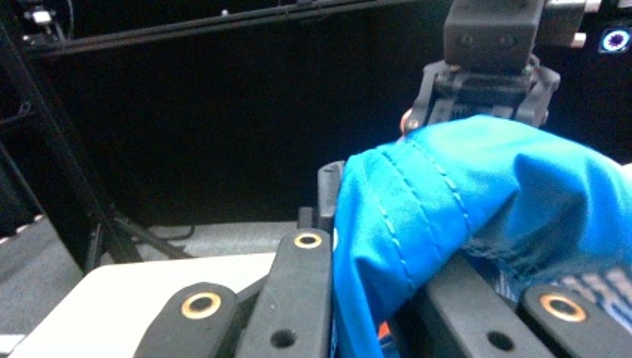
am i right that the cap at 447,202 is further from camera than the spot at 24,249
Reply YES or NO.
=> NO
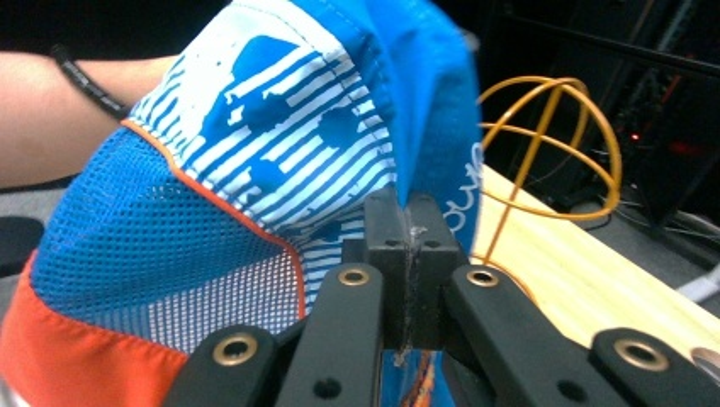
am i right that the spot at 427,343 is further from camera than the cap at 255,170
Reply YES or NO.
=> NO
